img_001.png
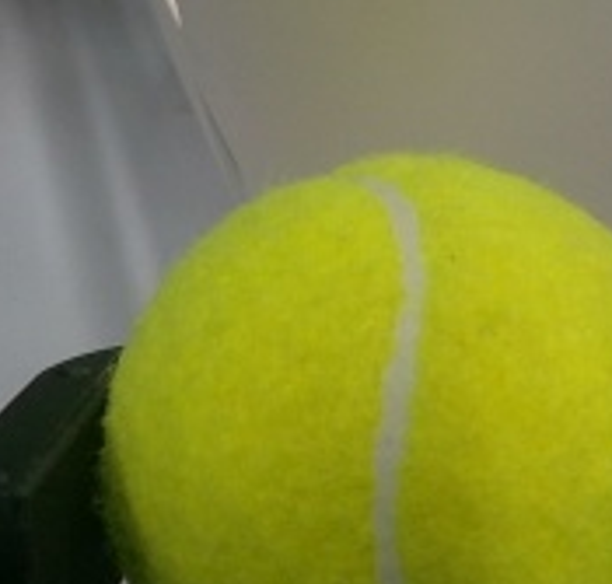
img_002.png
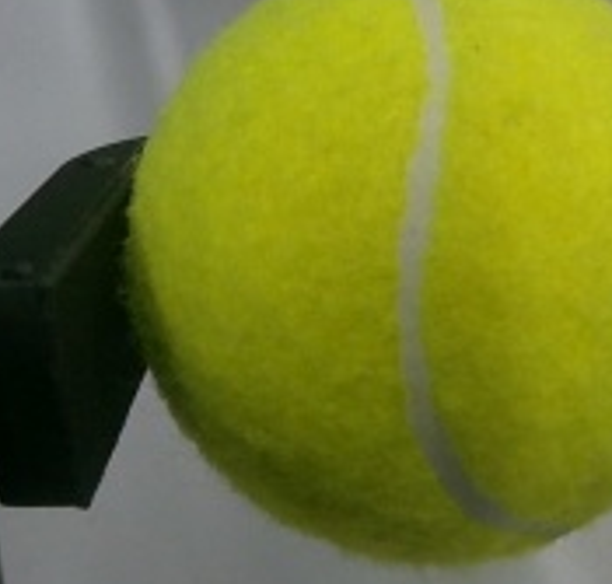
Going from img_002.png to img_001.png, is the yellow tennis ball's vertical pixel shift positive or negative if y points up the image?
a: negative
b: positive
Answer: a
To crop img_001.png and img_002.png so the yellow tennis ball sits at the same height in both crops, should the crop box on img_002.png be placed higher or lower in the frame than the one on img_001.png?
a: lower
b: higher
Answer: b
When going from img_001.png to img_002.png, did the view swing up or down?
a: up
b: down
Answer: b
